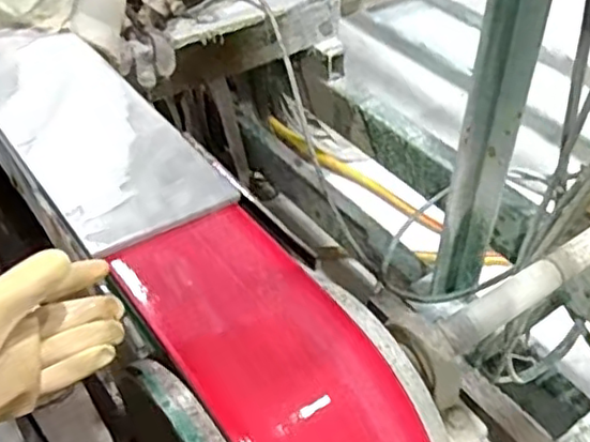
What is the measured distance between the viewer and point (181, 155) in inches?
28.11

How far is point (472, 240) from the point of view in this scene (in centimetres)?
98.8

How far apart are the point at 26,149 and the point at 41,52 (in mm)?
199

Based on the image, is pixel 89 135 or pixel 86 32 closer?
pixel 89 135

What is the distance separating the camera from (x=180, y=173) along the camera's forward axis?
69.4cm

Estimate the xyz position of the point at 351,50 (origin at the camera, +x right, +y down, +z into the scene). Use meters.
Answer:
(0.171, -0.512, 2.112)

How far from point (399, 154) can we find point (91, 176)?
2.251 feet

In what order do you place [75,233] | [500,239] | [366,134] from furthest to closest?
[366,134]
[500,239]
[75,233]

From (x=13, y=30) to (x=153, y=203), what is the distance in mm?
374

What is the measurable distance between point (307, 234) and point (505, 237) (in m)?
0.680

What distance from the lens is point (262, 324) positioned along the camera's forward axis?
57.3 cm

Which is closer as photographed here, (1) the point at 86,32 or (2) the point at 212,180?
(2) the point at 212,180

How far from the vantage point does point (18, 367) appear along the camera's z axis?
0.476m

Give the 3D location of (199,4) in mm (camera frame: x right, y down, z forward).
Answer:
(-143, -326, 1067)

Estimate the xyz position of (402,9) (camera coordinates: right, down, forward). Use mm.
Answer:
(380, -751, 2485)

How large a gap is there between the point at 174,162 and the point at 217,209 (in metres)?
0.079

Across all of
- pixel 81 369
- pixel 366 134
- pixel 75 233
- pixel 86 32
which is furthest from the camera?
pixel 366 134

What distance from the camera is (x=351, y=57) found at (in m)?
2.091

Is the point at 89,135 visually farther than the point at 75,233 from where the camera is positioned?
Yes

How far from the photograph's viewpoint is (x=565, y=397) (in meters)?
1.171

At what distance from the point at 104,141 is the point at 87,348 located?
0.261 meters

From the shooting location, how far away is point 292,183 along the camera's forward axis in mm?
1581

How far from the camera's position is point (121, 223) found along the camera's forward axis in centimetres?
64.9
